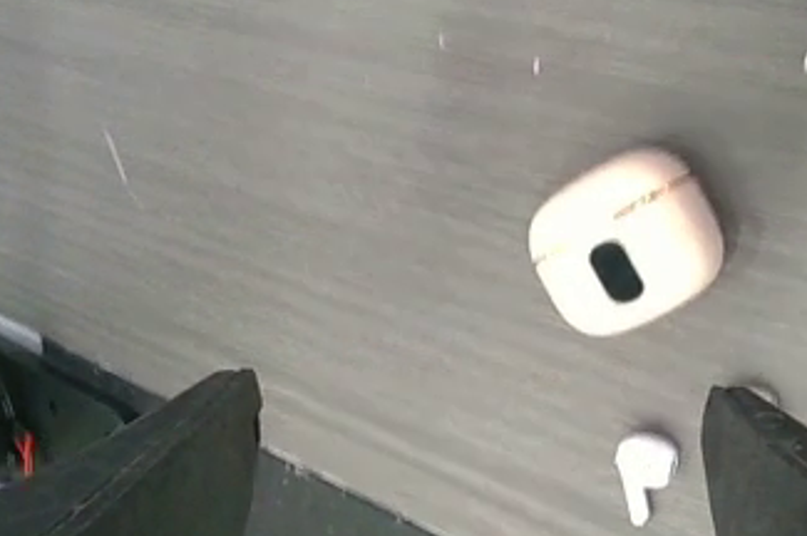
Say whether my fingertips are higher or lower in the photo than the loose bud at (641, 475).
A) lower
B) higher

B)

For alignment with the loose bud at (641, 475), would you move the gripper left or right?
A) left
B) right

B)

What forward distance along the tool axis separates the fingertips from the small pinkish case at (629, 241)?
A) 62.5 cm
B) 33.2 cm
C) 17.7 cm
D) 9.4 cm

D)

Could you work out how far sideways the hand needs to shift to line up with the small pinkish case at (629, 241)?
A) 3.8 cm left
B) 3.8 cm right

B)

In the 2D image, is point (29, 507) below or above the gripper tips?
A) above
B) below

B)

